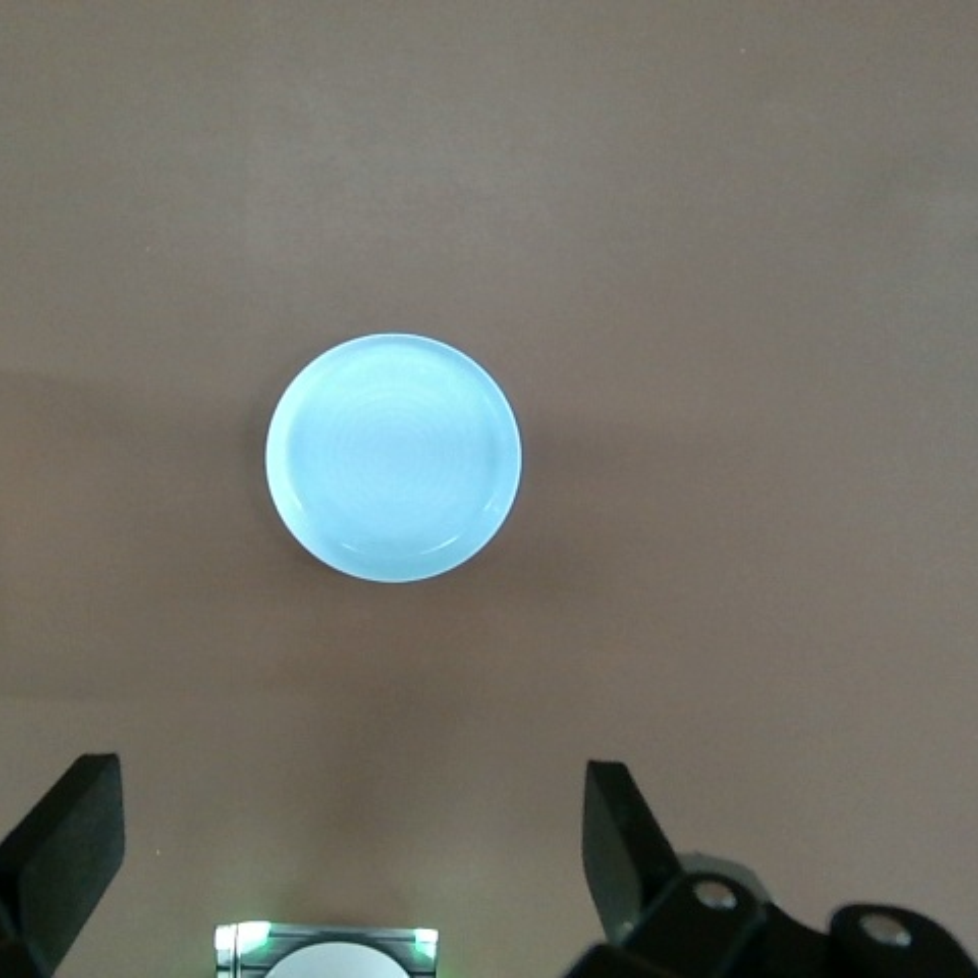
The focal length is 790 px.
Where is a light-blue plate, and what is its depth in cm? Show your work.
Pixel: (392, 437)
Edges: (267, 458), (520, 458)
Span in the image = 520 - 267 = 253 px
Actual span ≈ 18.4 cm
Distance from the camera = focal length · actual span / span in the image = 790 · 18.4 / 253 = 57.5 cm
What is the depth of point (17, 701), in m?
0.633
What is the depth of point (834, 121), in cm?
54.0
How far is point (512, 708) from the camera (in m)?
0.647
